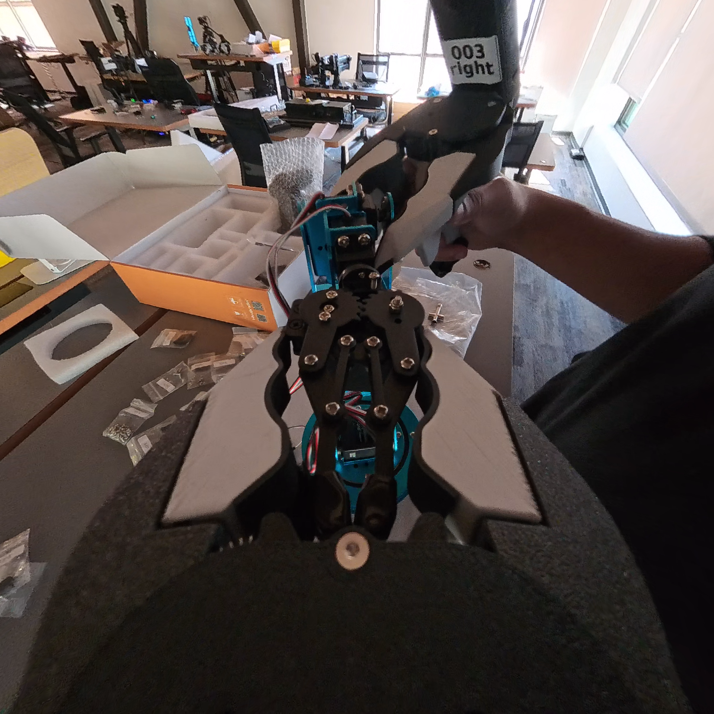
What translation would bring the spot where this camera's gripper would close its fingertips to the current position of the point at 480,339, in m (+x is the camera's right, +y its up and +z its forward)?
(0.199, 0.014, 0.330)

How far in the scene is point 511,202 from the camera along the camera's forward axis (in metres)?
0.240

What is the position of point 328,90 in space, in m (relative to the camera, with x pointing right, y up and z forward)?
(-0.315, 2.946, 3.312)

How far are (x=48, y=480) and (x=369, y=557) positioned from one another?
47.5cm

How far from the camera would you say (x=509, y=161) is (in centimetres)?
190.1

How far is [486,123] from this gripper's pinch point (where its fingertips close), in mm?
167

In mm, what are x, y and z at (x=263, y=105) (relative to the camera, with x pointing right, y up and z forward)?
(-825, 2212, 2634)

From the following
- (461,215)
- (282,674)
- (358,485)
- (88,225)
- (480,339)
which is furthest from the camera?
(88,225)

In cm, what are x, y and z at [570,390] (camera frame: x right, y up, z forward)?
(19.0, -3.0, 26.7)

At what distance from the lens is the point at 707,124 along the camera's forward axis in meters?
2.042

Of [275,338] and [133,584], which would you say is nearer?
[133,584]

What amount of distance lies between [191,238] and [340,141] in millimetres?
2130

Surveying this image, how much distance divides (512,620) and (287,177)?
69.7 cm

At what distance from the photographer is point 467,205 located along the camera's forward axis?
0.724ft

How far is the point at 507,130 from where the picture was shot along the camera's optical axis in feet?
0.636

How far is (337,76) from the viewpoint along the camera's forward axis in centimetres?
351.7

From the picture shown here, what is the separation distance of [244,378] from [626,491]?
19.8 centimetres

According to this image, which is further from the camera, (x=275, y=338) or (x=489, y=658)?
(x=275, y=338)

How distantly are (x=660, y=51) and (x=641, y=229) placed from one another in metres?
4.615

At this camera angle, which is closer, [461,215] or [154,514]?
[154,514]

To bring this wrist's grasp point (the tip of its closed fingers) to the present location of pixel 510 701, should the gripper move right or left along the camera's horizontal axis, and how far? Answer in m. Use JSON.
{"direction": "right", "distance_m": 0.019}

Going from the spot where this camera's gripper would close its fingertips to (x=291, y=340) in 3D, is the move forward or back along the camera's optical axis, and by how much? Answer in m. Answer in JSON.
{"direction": "back", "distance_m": 0.027}

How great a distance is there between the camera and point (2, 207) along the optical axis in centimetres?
56.8

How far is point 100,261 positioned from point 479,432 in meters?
1.455

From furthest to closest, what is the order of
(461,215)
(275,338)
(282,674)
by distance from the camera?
(461,215) > (275,338) > (282,674)

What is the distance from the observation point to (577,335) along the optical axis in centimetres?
195.9

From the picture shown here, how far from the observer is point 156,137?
4.516 m
